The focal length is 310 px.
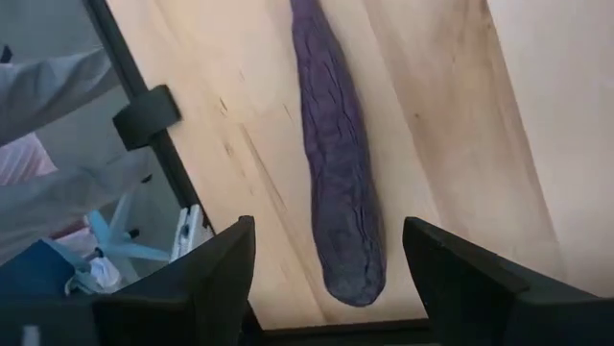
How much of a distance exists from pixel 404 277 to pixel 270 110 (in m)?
0.126

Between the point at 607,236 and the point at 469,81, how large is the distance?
0.094 m

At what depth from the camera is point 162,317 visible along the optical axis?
48 millimetres

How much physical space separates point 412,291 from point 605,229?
3.77 inches

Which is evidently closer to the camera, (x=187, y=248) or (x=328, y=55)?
(x=328, y=55)

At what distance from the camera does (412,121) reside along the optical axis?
0.509 ft

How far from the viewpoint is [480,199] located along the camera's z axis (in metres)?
0.154

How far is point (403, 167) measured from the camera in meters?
0.163

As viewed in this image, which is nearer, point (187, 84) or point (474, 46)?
point (474, 46)

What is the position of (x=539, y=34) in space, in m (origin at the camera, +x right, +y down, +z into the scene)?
(0.097, -0.058, 0.126)

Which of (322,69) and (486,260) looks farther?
(322,69)

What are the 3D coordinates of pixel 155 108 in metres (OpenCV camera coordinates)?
(-0.099, -0.045, 0.205)

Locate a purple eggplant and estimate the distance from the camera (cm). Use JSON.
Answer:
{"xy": [342, 183], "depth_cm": 15.6}

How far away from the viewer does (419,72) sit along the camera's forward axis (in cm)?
14.7

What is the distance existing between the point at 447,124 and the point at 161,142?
0.180m

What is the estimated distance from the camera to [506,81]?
13.5 cm

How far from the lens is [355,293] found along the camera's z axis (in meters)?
0.170

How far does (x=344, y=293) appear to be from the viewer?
0.172 metres
